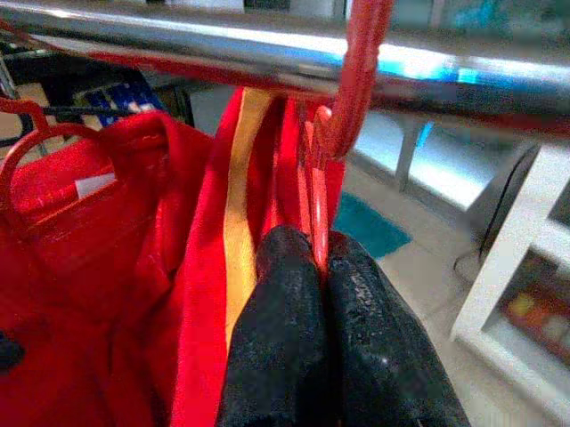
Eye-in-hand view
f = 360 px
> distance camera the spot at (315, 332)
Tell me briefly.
From the viewpoint of this photo, the spot at (315, 332) is 0.060m away.
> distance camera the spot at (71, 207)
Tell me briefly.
From the viewpoint of this photo, the spot at (71, 207) is 0.235m away.
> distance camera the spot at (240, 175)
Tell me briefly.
From the viewpoint of this photo, the spot at (240, 175) is 0.162m away.
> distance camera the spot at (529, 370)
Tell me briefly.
From the viewpoint of this photo, the spot at (529, 370) is 0.764m away.
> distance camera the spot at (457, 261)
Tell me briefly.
From the viewpoint of this photo, the spot at (457, 261) is 1.041m away.
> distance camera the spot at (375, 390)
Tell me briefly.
From the viewpoint of this photo, the spot at (375, 390) is 0.055m away.
